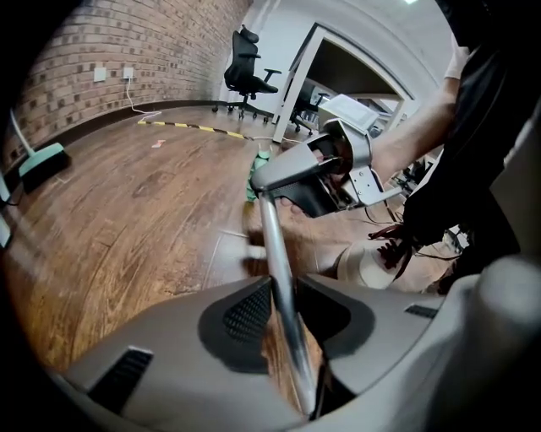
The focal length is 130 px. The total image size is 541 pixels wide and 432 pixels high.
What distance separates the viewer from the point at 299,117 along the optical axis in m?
1.722

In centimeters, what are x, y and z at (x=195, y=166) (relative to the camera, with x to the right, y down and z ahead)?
(-22.2, -12.7, 29.5)

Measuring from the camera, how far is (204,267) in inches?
5.90

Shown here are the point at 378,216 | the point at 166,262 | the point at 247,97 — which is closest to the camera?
the point at 166,262

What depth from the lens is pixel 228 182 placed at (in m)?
0.291

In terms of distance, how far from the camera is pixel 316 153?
0.146 meters

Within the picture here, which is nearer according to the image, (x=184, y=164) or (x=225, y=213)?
(x=225, y=213)

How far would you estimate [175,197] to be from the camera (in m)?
0.206

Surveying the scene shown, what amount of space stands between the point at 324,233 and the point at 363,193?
0.163m

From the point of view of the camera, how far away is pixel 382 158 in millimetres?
146

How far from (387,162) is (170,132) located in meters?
0.758

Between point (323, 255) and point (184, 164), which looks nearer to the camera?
point (323, 255)

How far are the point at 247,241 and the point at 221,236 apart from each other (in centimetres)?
4.2

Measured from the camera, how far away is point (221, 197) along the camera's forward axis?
0.250 meters

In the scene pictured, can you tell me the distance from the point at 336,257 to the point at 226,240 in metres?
0.215

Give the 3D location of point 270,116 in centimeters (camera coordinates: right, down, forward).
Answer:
(-15.4, -181.8, 201.4)

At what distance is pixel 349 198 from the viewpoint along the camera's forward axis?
0.144 meters
